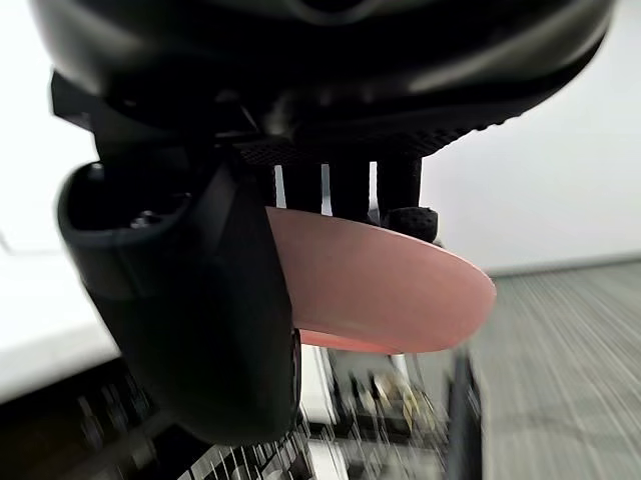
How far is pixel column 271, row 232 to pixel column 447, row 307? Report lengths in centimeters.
5.6

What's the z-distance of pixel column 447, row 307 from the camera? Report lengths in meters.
0.090

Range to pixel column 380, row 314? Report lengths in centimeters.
8.5

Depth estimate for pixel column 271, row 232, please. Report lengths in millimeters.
73

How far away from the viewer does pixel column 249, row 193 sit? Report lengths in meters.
0.060

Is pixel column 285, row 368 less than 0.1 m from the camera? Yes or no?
Yes

